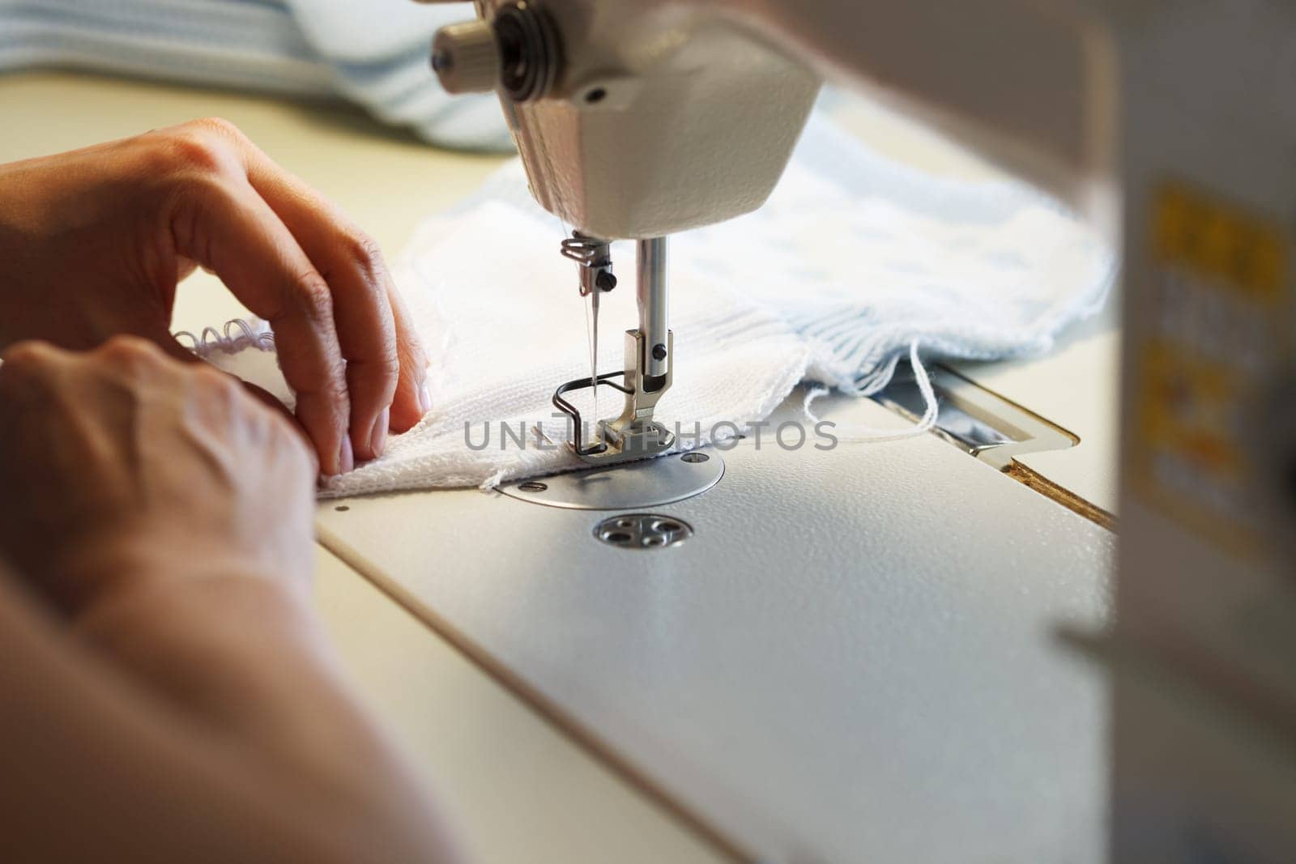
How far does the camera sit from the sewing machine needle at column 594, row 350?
19.6 in.

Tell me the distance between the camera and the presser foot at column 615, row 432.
19.8 in.

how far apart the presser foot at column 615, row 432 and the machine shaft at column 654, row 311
1.2 in.

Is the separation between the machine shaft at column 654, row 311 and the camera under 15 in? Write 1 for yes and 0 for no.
0

